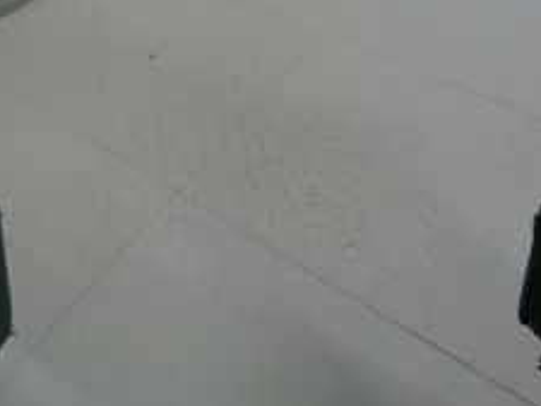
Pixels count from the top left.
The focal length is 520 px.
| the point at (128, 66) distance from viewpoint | 204 mm. |
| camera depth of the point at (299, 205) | 170 mm. |
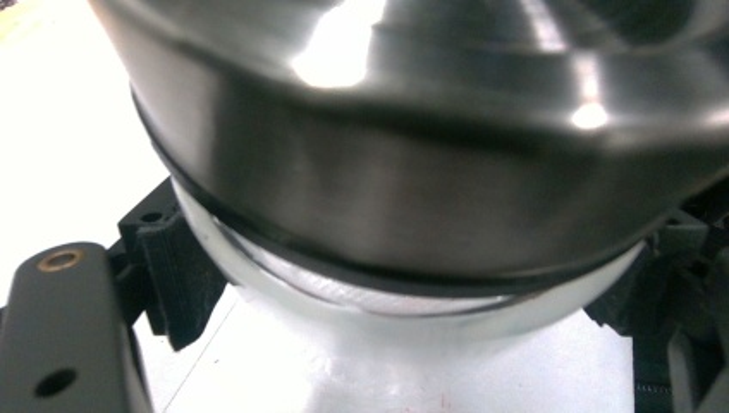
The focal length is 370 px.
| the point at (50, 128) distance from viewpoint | 265 mm. |
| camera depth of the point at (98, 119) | 272 mm. |
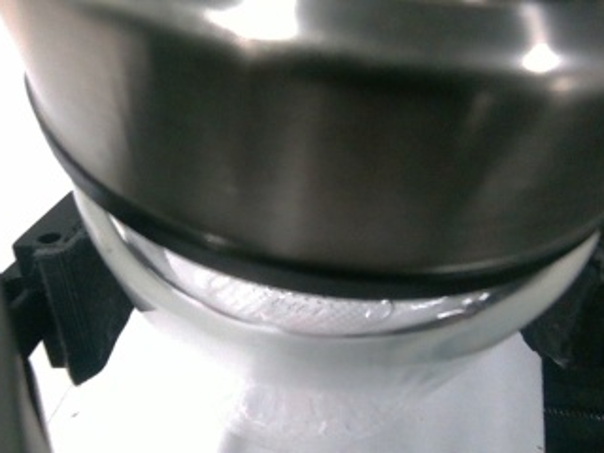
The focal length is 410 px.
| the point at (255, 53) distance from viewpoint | 40 mm. |
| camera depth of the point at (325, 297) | 61 mm. |
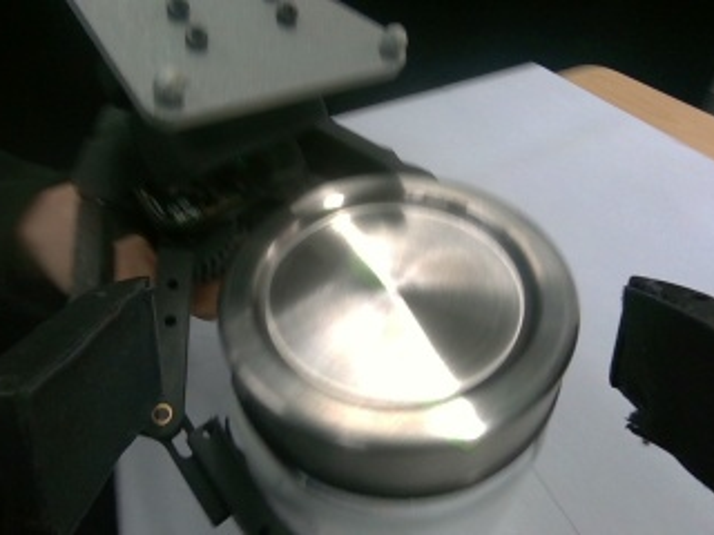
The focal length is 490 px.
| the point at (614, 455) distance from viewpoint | 250 mm. |
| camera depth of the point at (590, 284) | 332 mm. |
